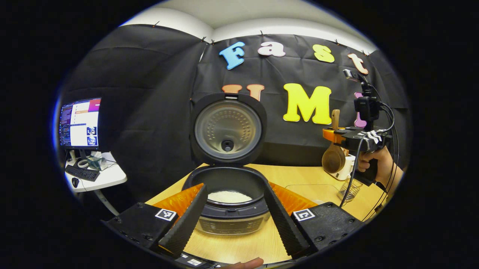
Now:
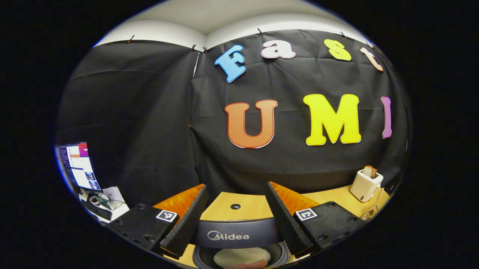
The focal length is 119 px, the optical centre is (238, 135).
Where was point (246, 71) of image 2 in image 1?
[243, 62]
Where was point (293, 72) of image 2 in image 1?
[280, 67]
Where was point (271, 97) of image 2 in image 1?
[259, 82]
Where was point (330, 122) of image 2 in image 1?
[304, 105]
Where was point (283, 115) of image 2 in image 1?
[267, 96]
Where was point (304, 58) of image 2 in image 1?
[291, 58]
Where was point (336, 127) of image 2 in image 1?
[308, 109]
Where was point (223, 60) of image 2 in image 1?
[227, 52]
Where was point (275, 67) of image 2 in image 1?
[267, 62]
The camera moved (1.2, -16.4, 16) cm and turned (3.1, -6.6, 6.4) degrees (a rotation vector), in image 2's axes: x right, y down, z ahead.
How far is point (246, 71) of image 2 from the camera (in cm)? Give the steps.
Match in image 1: (243, 62)
Lens distortion: too large to triangulate
Estimated depth ≈ 65.8 cm
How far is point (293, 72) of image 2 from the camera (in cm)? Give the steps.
Match in image 1: (280, 67)
Lens distortion: too large to triangulate
Estimated depth ≈ 51.6 cm
